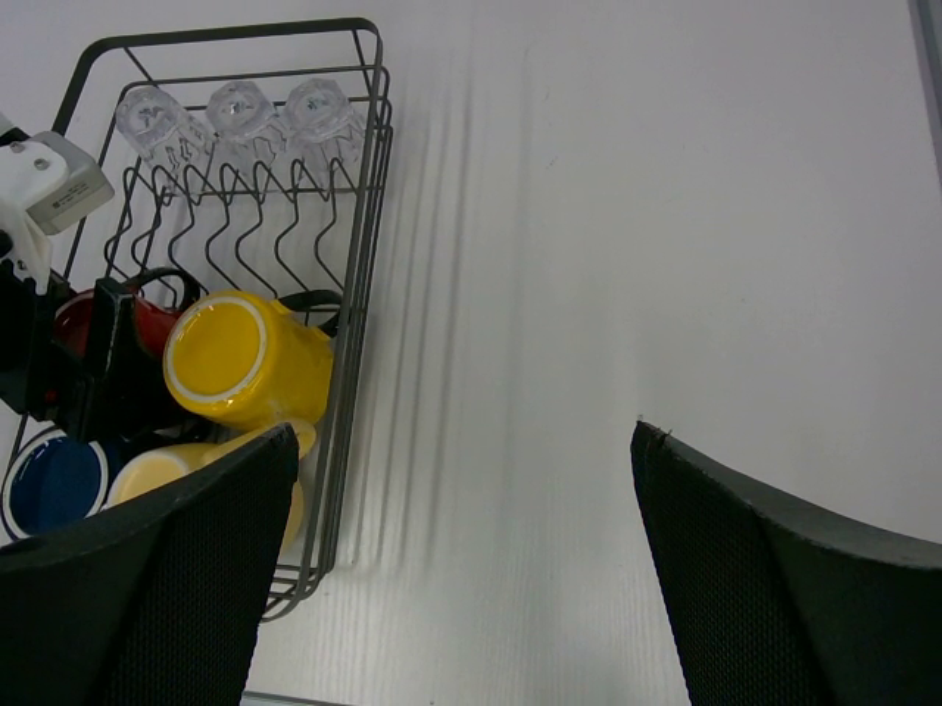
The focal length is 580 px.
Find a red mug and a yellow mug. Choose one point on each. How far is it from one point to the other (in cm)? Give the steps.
Red mug: pixel (155, 319), depth ≈ 38.2 cm
Yellow mug: pixel (243, 366), depth ≈ 34.8 cm
Difference in the image plane ≈ 7.9 cm
Depth difference = 38.2 - 34.8 = 3.4 cm
Distance = sqrt(difference in the image plane^2 + depth difference^2) = sqrt(7.9^2 + 3.4^2) = 8.6 cm
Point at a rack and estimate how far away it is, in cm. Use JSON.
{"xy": [259, 214], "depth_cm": 46.6}
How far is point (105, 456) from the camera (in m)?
0.347
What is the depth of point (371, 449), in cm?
43.3
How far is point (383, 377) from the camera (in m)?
0.448
